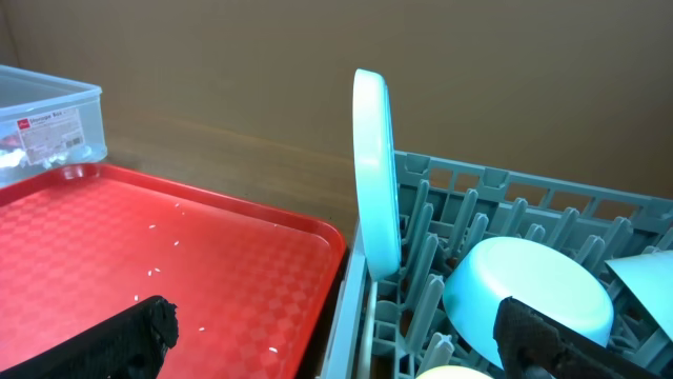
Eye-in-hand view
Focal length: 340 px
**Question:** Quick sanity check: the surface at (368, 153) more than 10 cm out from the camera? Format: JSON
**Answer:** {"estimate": true}

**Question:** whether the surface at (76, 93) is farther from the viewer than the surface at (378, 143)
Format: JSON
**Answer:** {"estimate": true}

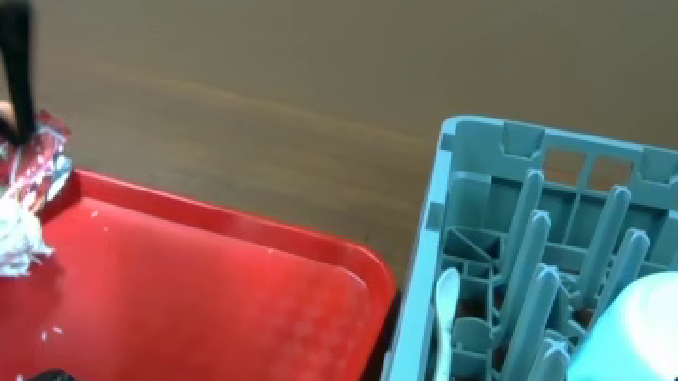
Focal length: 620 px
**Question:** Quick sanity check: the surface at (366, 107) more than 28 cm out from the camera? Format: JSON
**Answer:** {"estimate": true}

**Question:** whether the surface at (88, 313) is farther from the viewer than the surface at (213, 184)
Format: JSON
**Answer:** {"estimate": false}

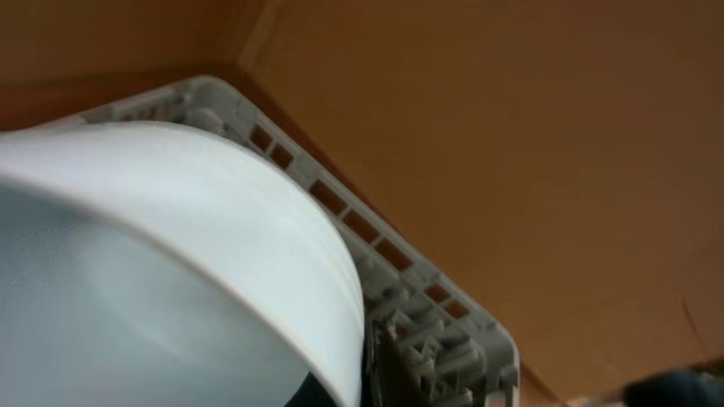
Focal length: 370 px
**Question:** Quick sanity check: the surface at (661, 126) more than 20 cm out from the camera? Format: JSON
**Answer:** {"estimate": true}

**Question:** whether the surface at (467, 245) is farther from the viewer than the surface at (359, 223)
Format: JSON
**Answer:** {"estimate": true}

